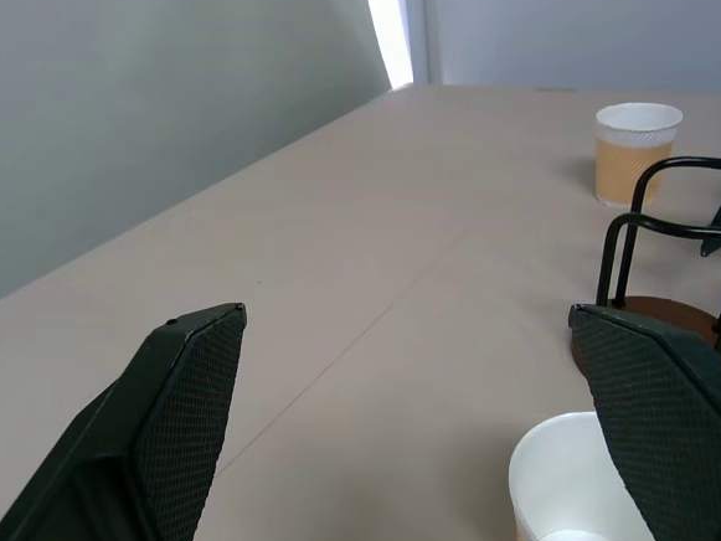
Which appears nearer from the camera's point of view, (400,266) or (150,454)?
(150,454)

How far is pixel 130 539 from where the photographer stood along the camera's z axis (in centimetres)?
6.0

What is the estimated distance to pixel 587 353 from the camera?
0.323 ft

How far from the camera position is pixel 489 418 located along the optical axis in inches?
11.33

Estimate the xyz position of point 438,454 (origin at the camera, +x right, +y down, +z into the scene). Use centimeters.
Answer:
(4.4, 10.4, 27.3)

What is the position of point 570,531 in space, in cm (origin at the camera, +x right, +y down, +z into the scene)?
(9.5, 11.9, 21.8)

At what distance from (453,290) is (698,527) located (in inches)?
12.86

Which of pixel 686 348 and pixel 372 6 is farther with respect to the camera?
pixel 372 6

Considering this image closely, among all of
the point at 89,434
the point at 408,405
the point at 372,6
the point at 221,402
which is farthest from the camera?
the point at 372,6

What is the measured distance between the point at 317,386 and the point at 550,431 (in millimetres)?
174

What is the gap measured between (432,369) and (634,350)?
0.25 m

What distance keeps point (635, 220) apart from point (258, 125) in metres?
0.69

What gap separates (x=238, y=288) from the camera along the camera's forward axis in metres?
0.45

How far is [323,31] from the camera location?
2.856ft

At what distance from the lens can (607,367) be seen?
9.0cm

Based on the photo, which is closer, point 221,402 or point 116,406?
point 116,406

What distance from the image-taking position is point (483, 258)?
419mm

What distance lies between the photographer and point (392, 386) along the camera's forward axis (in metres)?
0.32

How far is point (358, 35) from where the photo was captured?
0.92m

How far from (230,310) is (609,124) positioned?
0.43m

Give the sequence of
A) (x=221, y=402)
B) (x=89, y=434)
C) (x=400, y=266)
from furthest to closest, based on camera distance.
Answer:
(x=400, y=266) > (x=221, y=402) > (x=89, y=434)

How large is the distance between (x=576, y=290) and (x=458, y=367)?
0.11 metres

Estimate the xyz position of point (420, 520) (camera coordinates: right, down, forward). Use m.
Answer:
(0.030, 0.126, 0.243)
